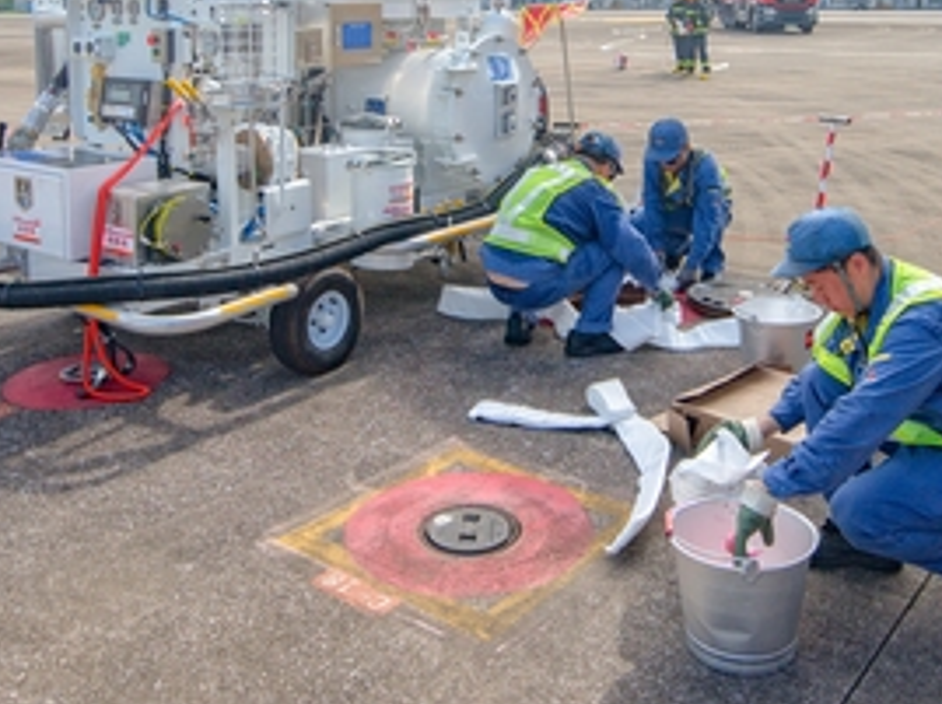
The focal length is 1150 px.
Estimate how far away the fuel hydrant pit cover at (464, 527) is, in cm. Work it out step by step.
Opposite edges: (420, 529), (520, 529)
Real size ≈ 38.0 cm
Apparent size = 520 − 420 = 100 px
Depth = focal length × real size / apparent size = 1150 × 38.0 / 100 = 437.0 cm
